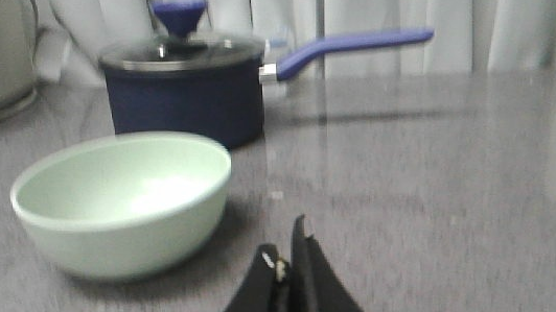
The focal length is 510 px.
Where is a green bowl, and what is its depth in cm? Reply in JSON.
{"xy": [116, 208], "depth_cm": 38.7}
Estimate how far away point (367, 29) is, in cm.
75.7
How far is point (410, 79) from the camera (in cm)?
72.8
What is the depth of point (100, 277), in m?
0.295
